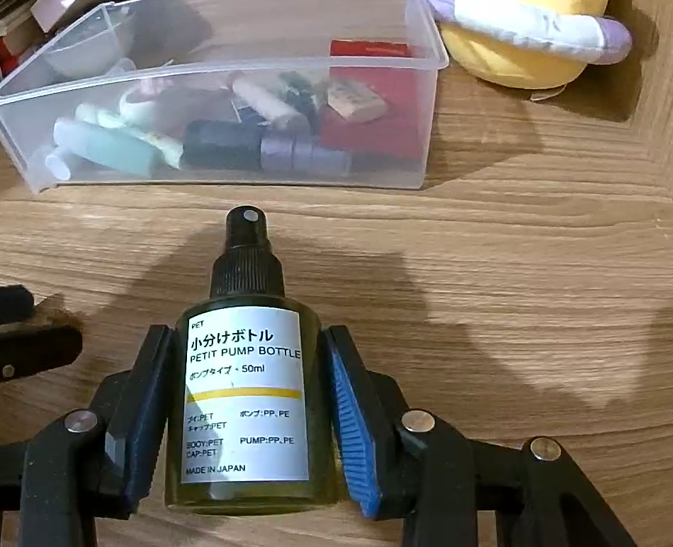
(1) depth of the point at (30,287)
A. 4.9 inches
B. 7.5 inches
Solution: B. 7.5 inches
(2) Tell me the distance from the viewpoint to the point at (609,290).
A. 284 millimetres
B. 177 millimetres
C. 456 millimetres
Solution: B. 177 millimetres
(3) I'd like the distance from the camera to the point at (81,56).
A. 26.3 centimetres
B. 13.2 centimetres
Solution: A. 26.3 centimetres
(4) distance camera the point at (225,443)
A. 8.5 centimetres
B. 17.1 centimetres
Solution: A. 8.5 centimetres
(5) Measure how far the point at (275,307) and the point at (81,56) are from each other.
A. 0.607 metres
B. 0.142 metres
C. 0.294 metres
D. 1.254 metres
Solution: C. 0.294 metres
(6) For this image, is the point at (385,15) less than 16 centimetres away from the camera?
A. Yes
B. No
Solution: B. No
